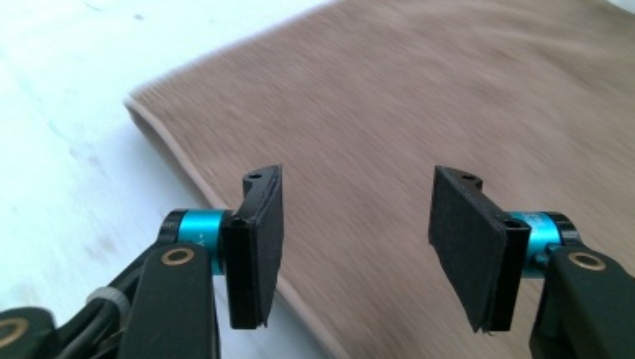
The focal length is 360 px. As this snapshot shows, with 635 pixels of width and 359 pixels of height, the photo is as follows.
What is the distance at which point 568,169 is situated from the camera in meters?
0.198

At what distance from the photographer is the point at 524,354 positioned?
14.1 cm

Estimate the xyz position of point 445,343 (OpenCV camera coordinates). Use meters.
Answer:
(0.052, 0.066, 0.143)

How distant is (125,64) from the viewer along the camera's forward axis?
0.790 feet

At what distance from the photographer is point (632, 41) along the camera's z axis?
0.275 metres

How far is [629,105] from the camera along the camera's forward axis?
0.232 m

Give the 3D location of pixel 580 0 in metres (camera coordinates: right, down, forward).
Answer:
(0.227, -0.155, 0.301)

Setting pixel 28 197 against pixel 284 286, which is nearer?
pixel 284 286

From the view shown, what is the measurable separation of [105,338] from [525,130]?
0.753 feet

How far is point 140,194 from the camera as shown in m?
0.181

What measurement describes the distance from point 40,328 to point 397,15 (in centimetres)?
29.1

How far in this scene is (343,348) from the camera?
14.1 centimetres

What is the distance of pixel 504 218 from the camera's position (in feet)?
0.247

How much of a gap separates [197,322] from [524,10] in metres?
0.351

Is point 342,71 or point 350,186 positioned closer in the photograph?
point 350,186

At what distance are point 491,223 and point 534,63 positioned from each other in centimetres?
23.7

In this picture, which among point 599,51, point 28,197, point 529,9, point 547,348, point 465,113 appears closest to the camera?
point 547,348

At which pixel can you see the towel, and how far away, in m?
(468,110), 0.220 m
